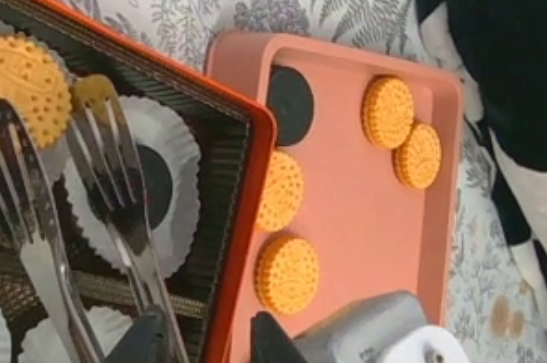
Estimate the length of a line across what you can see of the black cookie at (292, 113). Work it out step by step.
True size: about 4.4 cm
Endpoints: (280, 66), (300, 139)
Apparent size = sqrt((300 - 280)^2 + (139 - 66)^2) = 76 px
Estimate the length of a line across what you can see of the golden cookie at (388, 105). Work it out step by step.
True size: about 4.7 cm
Endpoints: (388, 76), (388, 147)
Apparent size = 147 - 76 = 71 px
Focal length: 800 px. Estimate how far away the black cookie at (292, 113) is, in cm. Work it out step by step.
Distance = focal length * true size / apparent size = 800 * 4.4 / 76 = 46.3 cm
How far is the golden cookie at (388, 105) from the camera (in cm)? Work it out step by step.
Distance = focal length * true size / apparent size = 800 * 4.7 / 71 = 53.0 cm
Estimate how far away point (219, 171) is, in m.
0.427
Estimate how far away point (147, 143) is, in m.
0.418
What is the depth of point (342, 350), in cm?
20.8
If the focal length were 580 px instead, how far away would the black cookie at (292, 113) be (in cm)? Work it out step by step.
Distance = focal length * true size / apparent size = 580 * 4.4 / 76 = 33.6 cm
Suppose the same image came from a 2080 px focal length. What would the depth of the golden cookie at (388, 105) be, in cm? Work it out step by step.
Distance = focal length * true size / apparent size = 2080 * 4.7 / 71 = 137.7 cm
